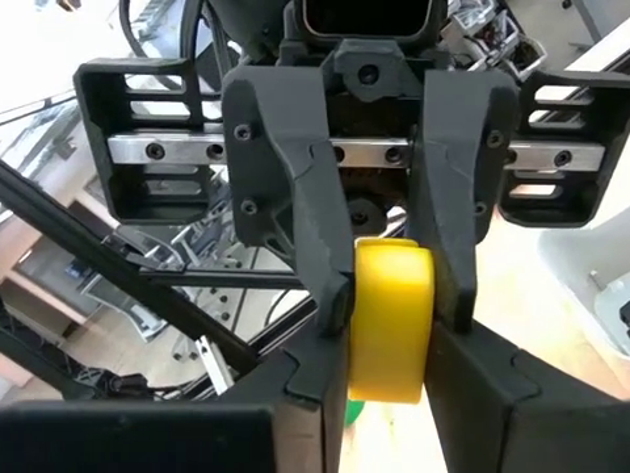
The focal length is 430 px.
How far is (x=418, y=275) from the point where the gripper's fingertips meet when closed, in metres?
0.023

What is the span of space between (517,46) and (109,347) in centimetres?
422.4

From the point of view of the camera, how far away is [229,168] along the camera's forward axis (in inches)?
5.57

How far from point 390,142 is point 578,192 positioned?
7.8cm

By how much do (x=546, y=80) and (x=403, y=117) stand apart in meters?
0.052

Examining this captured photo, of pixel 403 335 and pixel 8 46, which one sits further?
pixel 8 46

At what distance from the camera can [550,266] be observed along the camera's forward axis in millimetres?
288

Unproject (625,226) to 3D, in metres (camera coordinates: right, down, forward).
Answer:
(0.229, -0.007, 0.295)

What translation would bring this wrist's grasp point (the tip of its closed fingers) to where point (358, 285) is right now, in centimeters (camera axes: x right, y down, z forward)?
(-0.8, -0.8, -1.8)

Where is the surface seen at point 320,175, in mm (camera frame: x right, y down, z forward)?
(2, -17, 116)

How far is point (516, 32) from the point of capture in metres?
1.849

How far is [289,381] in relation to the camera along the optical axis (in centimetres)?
6.2

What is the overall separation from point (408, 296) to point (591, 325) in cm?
22.9

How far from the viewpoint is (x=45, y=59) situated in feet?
12.641

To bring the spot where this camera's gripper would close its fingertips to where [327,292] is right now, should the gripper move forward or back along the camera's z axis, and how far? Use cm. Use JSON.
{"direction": "back", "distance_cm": 2.0}

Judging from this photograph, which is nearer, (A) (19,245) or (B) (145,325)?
(B) (145,325)

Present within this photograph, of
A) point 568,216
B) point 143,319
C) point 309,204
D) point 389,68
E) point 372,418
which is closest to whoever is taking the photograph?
point 309,204

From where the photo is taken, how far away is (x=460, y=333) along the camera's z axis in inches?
3.12

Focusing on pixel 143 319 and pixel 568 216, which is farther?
pixel 143 319

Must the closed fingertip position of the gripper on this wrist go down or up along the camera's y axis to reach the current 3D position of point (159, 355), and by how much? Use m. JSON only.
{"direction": "down", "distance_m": 1.034}

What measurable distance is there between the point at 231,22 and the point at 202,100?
0.231 ft

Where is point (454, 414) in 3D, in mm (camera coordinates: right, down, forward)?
(26, 33, 76)

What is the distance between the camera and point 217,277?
1.901 feet

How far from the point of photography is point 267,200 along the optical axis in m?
0.144

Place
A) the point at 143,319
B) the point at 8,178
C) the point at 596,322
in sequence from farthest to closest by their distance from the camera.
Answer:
the point at 143,319, the point at 8,178, the point at 596,322

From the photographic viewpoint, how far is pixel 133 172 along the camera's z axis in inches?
6.15

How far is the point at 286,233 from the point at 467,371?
88 millimetres
